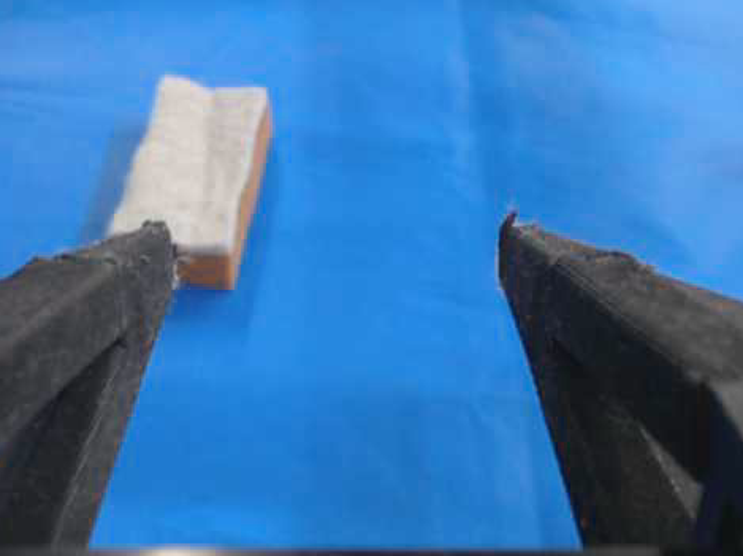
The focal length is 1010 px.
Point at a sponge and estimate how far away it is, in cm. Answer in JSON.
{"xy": [200, 157], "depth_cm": 45.3}
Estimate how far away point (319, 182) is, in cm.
48.9
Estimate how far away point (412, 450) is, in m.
0.395
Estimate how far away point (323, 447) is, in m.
0.395
